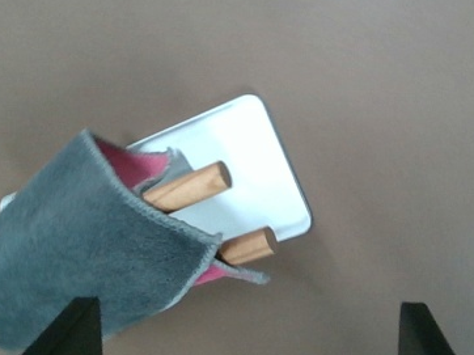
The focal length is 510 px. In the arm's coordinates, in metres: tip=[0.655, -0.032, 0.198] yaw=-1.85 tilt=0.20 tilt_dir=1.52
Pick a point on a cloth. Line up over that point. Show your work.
Cloth: at (71, 249)
Spot straight below the gripper: (323, 187)
Error right in the image ~ -0.115 m
Error up in the image ~ -0.005 m
Image right, in the arm's axes = (cos(yaw), sin(yaw)) = (cos(-1.85), sin(-1.85)) = (-0.276, -0.961)
Image up, in the arm's axes = (-sin(yaw), cos(yaw)) = (0.961, -0.276)
Move = error right * image right + error up * image up = -0.115 * (-0.276, -0.961) + (-0.005) * (0.961, -0.276) = (0.027, 0.112) m
New position = tip + move = (0.655, -0.032) + (0.027, 0.112) = (0.682, 0.080) m
Length of the move = sqrt(0.027**2 + 0.112**2) = 0.115 m
Lined up before the move (within 0.02 m)? 0.115 >= 0.02, so no
